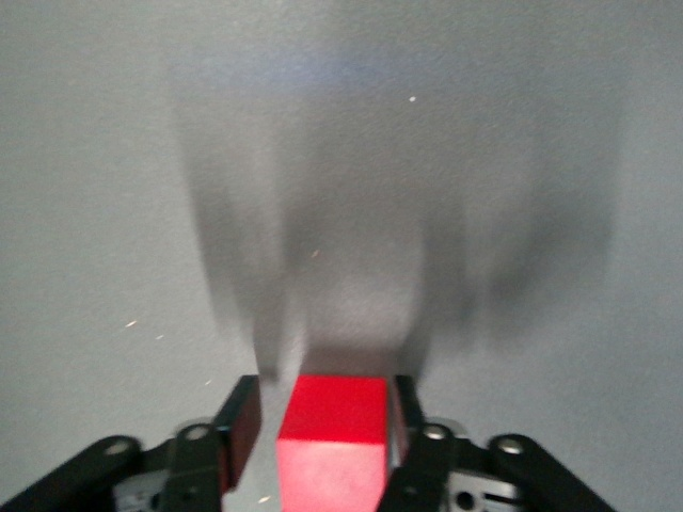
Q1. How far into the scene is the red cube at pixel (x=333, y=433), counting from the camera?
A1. 133 millimeters

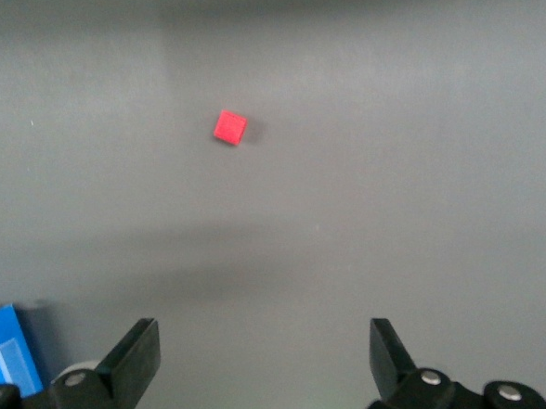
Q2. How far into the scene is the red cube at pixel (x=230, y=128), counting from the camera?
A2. 503 millimeters

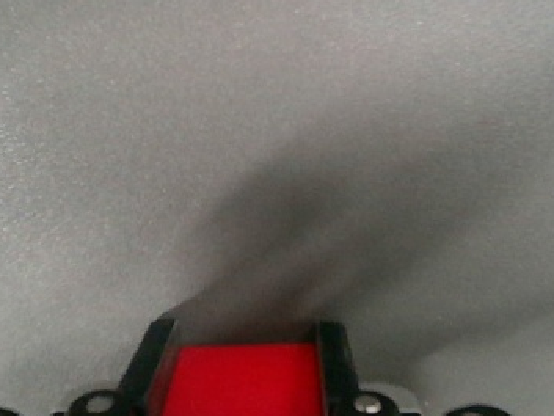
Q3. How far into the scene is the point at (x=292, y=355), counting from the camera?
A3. 145 millimeters

